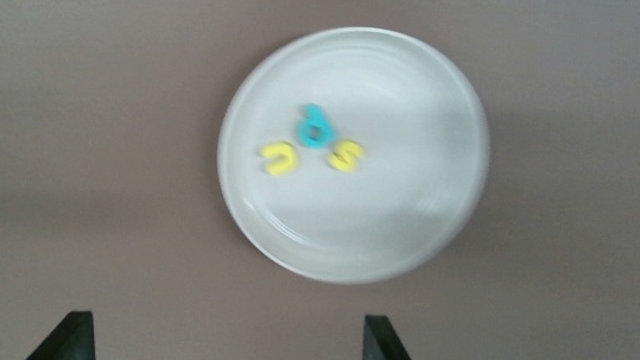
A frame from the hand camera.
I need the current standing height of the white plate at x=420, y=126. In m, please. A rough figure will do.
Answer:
about 0.02 m
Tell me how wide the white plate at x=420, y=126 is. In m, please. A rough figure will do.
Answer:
about 0.20 m
